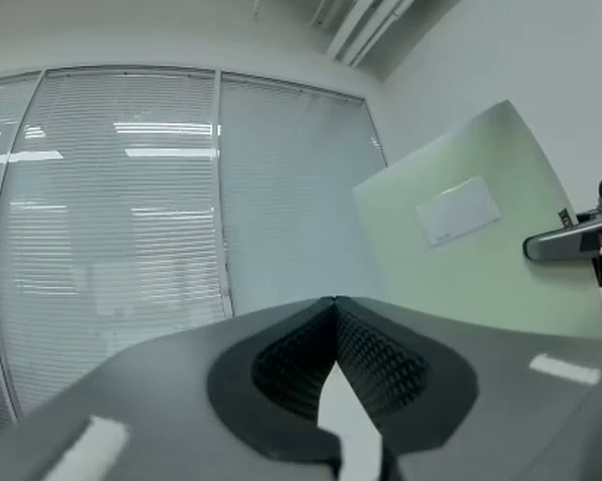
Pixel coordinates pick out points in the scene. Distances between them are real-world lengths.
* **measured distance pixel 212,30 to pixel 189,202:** 124.6 cm
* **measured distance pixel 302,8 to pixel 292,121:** 156.6 cm
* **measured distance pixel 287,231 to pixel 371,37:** 167.2 cm
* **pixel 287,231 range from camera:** 107.2 cm
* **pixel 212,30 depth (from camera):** 107.9 cm
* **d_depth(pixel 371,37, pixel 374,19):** 16.3 cm
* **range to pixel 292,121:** 119.7 cm
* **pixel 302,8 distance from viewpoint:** 146.1 cm
